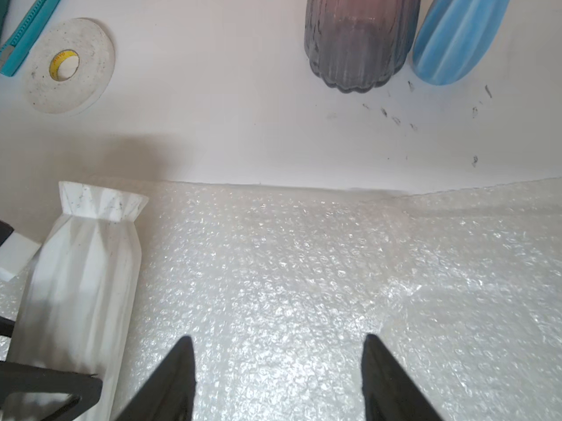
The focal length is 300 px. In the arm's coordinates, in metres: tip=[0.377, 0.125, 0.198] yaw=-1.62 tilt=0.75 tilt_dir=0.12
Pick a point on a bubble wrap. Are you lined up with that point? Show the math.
Bubble wrap: at (301, 292)
Going straight down, the gripper lands at: (304, 303)
Error right in the image ≈ -0.001 m
Error up in the image ≈ 0.009 m
Image right, in the arm's axes = (cos(yaw), sin(yaw)) = (cos(-1.62), sin(-1.62)) = (-0.049, -0.999)
Image up, in the arm's axes = (-sin(yaw), cos(yaw)) = (0.999, -0.049)
Move = error right × image right + error up × image up = -0.001 × (-0.049, -0.999) + 0.009 × (0.999, -0.049) = (0.009, 0.001) m
Goal = tip + move = (0.377, 0.125) + (0.009, 0.001) = (0.386, 0.126) m
Length of the move = √(0.009² + 0.001²) = 0.009 m
Lined up (within 0.02 m)? 0.009 < 0.02, so yes
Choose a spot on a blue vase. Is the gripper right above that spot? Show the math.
Blue vase: at (463, 15)
Going straight down, the gripper lands at: (304, 303)
Error right in the image ≈ 0.126 m
Error up in the image ≈ 0.195 m
Image right, in the arm's axes = (cos(yaw), sin(yaw)) = (cos(-1.62), sin(-1.62)) = (-0.049, -0.999)
Image up, in the arm's axes = (-sin(yaw), cos(yaw)) = (0.999, -0.049)
Move = error right × image right + error up × image up = 0.126 × (-0.049, -0.999) + 0.195 × (0.999, -0.049) = (0.189, -0.135) m
Goal = tip + move = (0.377, 0.125) + (0.189, -0.135) = (0.566, -0.010) m
Length of the move = √(0.189² + (-0.135)²) = 0.232 m
Lined up (within 0.02 m)? 0.232 ≥ 0.02, so no
